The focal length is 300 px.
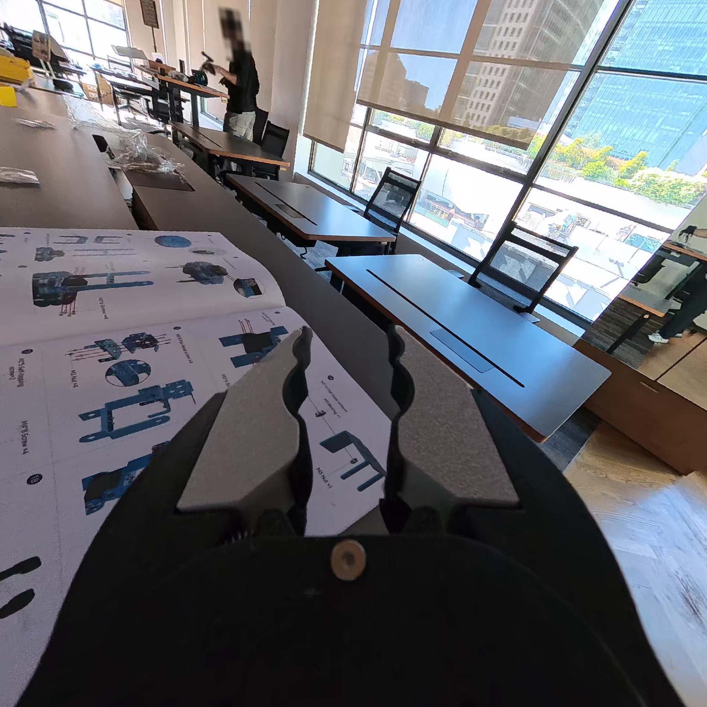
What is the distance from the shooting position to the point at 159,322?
246mm

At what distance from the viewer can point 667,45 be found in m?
1.963

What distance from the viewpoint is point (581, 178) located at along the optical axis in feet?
8.040

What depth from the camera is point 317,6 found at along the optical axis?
390.4 cm

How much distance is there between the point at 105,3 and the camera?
449.5 cm

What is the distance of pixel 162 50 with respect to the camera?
16.250ft

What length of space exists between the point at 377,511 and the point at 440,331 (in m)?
1.109

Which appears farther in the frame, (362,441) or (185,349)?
(185,349)

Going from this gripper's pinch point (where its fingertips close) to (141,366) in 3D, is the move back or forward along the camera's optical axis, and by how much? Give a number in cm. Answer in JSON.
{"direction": "forward", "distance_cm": 5.1}

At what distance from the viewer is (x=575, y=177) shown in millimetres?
2479

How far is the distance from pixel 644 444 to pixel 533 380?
166.9 cm

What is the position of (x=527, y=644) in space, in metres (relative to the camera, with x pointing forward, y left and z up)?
(0.041, -0.024, -0.040)

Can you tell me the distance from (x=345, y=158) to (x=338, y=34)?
134.3 centimetres

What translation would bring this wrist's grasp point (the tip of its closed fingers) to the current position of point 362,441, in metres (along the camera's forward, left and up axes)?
(0.052, -0.008, -0.074)

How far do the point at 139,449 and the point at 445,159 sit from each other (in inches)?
157.17

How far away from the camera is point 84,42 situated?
4.529 meters

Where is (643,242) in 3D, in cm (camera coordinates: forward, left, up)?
(226.5, -221.7, 84.5)

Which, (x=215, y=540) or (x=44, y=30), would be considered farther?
(x=44, y=30)

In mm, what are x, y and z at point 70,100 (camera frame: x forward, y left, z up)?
(2548, 2428, 2172)

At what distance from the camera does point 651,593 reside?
1258mm

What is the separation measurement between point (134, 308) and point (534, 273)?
6.919 feet

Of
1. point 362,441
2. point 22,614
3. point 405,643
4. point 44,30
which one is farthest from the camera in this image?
point 44,30

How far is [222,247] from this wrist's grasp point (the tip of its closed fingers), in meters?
0.310

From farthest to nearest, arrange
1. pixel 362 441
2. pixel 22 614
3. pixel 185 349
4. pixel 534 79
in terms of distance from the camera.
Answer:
pixel 534 79
pixel 185 349
pixel 362 441
pixel 22 614

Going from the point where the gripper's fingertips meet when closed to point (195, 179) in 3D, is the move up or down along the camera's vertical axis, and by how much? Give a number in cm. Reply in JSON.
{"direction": "up", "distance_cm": 34.2}

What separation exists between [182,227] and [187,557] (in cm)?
46.3

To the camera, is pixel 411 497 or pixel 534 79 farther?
pixel 534 79
